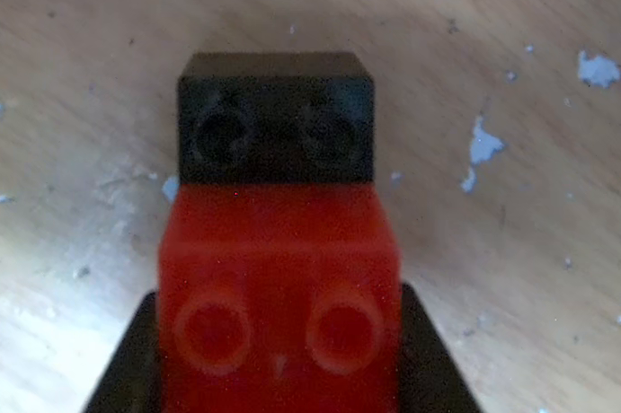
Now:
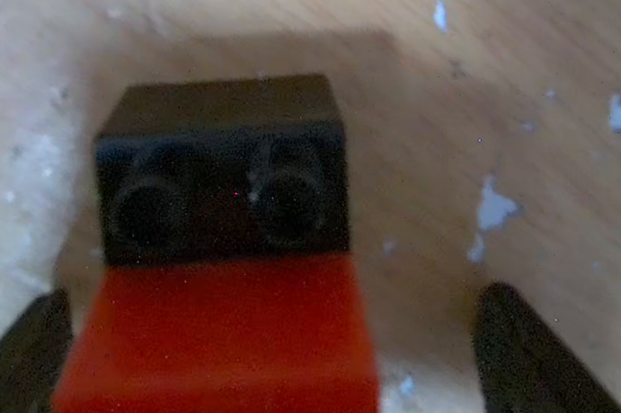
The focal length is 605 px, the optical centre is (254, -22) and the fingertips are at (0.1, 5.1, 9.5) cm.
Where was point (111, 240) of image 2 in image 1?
[187, 156]
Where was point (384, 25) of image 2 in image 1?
out of view
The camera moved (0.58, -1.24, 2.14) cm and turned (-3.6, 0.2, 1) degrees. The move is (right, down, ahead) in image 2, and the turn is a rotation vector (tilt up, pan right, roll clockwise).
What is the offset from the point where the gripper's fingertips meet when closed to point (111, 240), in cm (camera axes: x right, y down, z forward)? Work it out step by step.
Match in image 1: (187, 156)
Lens distortion: small
With the camera's turn undone = (187, 156) rotated by (3.6, -0.2, -1) degrees = (189, 117)
Parallax in y = 117 - 240 = -123 px
Pixels from centre = 117 - (-22) = 139 px
Depth = (focal length · move down - pixels from centre · move ahead) / parallax = (605 · (-1.24) - 139 · 2.14) / (-123) = (-750.2 - 297.46) / (-123) = -1047.66 / (-123) = 8.5 cm
Right of the camera ≈ -2.0 cm
Down from the camera ≈ 3.5 cm
From the fingertips = (right, down, depth) - fingertips = (-2.0, 3.5, 8.5) - (0.1, 5.1, 9.5) = (-2.1, -1.6, -1.0) cm
Between the fingers? no
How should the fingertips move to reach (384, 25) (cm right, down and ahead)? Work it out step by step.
Match in image 1: out of view, so can't triangulate
Depth ≈ 9.2 cm
Right of the camera = (x - centre x) · depth / focal length = (384 - 254) · 9.2 / 605 = 2.0 cm
Down from the camera = (y - centre y) · depth / focal length = (25 - (-22)) · 9.2 / 605 = 0.7 cm
From the fingertips = (right, down, depth) - fingertips = (2.0, 0.7, 9.2) - (0.1, 5.1, 9.5) = (1.9, -4.4, -0.3) cm
Between the fingers? no
